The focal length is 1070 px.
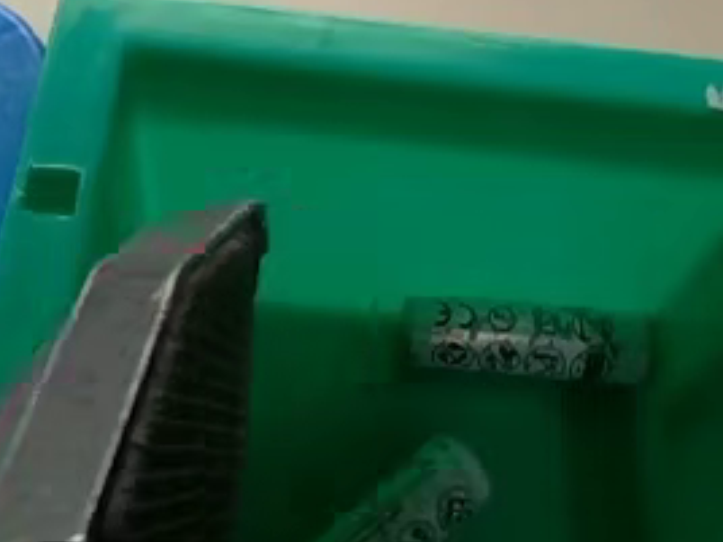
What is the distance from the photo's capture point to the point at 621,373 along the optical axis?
224mm

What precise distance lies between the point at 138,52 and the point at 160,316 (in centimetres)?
9.3

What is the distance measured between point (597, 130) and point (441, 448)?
0.243ft

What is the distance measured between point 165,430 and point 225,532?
0.048 feet

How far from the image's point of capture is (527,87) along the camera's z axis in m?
0.163

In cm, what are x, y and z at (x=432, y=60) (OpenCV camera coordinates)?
(1.1, -3.2, 16.1)

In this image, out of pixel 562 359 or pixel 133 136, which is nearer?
pixel 133 136

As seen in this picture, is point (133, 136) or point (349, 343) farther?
point (349, 343)

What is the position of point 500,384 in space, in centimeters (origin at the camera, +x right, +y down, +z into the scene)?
(2.9, 2.3, 22.8)

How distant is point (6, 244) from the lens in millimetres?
140

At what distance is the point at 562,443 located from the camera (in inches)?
8.93

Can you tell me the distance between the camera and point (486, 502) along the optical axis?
0.216 m

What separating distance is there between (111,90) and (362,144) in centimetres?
4.3

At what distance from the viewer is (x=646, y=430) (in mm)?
226

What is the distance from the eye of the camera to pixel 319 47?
0.159m

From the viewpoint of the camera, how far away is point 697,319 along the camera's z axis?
0.208 m

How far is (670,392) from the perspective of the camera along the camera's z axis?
8.55 inches

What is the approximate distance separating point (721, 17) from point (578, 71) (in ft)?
0.524

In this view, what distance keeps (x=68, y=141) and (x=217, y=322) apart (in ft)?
0.247

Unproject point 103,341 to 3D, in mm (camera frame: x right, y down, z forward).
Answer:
(-17, 4, 69)
